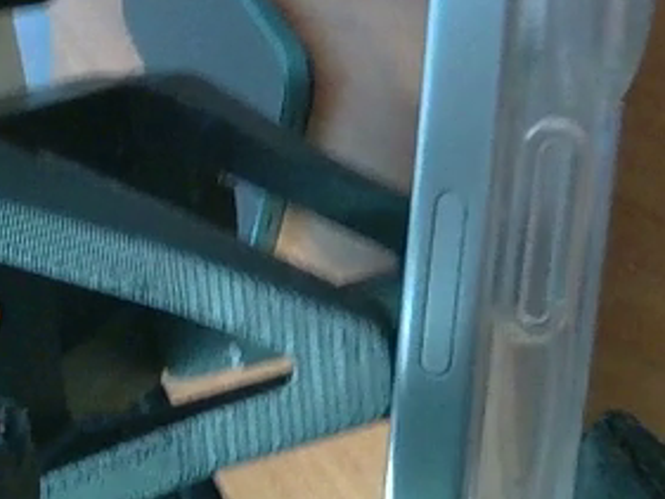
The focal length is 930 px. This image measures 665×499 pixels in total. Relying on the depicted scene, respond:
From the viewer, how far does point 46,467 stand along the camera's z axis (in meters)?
0.14

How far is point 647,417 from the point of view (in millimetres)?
137

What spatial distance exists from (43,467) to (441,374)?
78 mm

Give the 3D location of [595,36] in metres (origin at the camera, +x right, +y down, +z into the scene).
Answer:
(0.025, -0.020, 0.087)

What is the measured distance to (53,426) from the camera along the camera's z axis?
152mm

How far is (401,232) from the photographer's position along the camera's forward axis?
167mm

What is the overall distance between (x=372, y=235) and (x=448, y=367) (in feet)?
0.26

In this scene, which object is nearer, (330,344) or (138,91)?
(330,344)

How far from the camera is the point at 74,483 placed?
0.468 feet

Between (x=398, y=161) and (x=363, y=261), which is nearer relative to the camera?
(x=398, y=161)

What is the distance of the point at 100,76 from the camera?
0.621ft

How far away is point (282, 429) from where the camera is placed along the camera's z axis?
134mm

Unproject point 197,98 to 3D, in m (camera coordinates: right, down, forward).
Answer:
(-0.027, -0.030, 0.183)

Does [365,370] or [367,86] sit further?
[367,86]

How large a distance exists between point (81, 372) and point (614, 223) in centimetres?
10.1

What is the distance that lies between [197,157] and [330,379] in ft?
0.22

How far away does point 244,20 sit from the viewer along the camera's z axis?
23.8 centimetres
